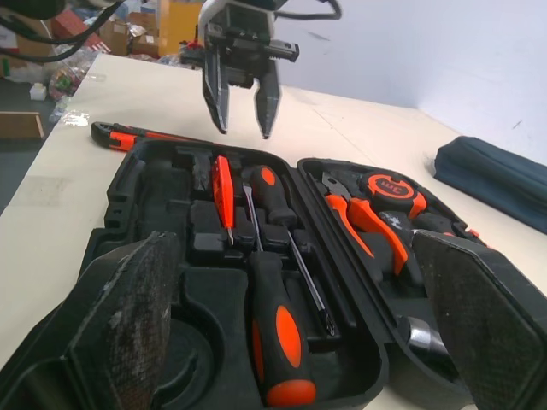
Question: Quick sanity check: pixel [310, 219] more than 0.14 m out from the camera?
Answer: Yes.

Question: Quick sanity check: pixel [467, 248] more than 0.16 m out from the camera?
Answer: No.

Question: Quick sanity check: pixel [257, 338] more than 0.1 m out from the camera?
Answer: Yes.

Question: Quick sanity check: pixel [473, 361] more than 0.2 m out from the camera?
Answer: No.

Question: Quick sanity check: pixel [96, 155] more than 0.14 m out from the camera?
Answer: Yes.

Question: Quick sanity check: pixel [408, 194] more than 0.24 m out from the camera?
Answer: Yes.

